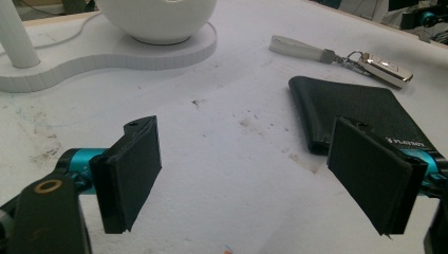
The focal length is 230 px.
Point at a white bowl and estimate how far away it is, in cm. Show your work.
Position in the image: (159, 21)
Edge pixels: (110, 22), (206, 22)
Apparent size = 206 − 110 = 96 px
Physical size ≈ 10.2 cm
Depth = focal length × physical size / apparent size = 230 × 10.2 / 96 = 24.4 cm
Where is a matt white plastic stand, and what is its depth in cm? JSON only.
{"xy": [14, 39], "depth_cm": 18.9}
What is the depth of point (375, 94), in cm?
24.3
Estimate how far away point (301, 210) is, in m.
0.150
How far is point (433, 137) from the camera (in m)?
0.226
